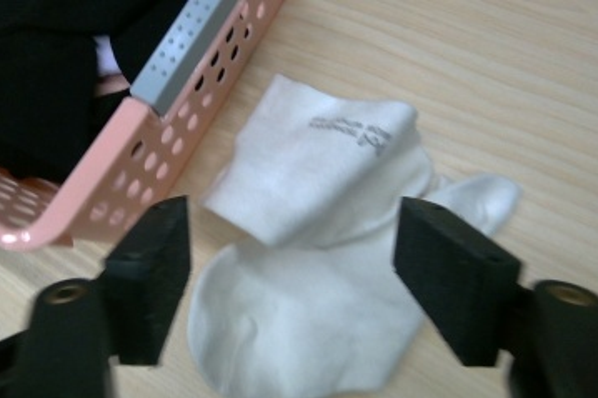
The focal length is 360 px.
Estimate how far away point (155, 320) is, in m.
0.071
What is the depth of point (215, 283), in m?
0.189
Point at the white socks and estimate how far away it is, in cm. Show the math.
Location: (327, 250)
Endpoints: (217, 177), (419, 326)
Size in pixels = sqrt((419 - 217)^2 + (326 - 177)^2) = 251 px
Real size ≈ 12.5 cm
Distance from the camera = focal length * real size / size in pixels = 360 * 12.5 / 251 = 17.9 cm
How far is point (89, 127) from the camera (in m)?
0.200
